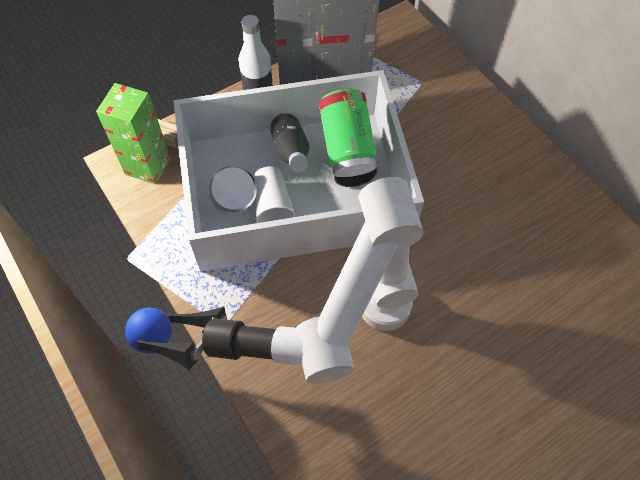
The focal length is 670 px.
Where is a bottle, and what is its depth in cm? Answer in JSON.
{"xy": [290, 141], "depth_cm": 116.5}
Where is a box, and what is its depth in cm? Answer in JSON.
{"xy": [134, 132], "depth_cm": 114.7}
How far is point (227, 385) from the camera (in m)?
1.10
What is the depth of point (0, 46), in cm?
258.0
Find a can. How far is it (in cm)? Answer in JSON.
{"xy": [232, 190], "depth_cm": 118.9}
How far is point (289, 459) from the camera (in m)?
1.05
